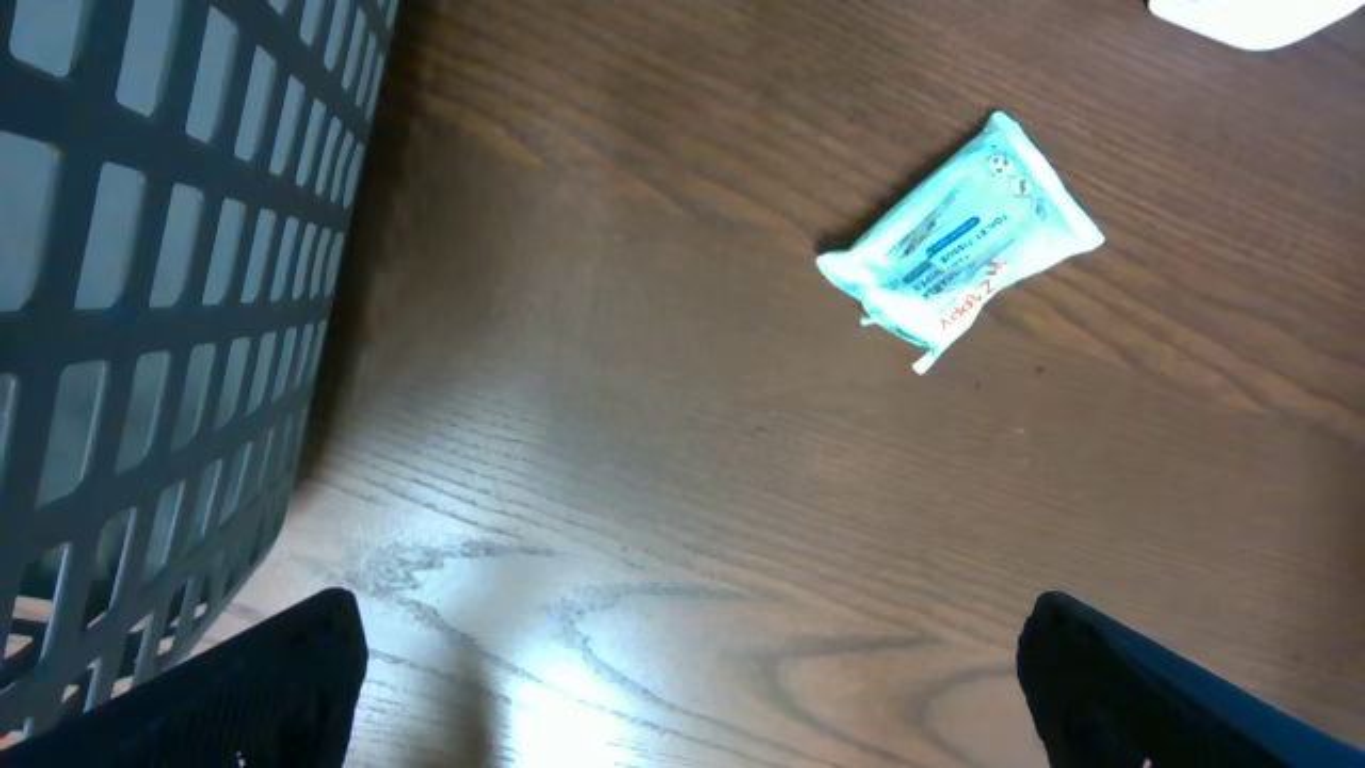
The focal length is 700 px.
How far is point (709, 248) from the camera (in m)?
0.350
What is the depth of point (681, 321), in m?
0.352
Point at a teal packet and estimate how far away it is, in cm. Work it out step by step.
Pixel: (988, 225)
Edges: (872, 323), (1055, 172)
Size in the image = sqrt((1055 - 872)^2 + (323 - 172)^2) = 237 px
Real size ≈ 11.9 cm
Depth = focal length * real size / size in the image = 700 * 11.9 / 237 = 35.1 cm
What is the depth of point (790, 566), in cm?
37.8
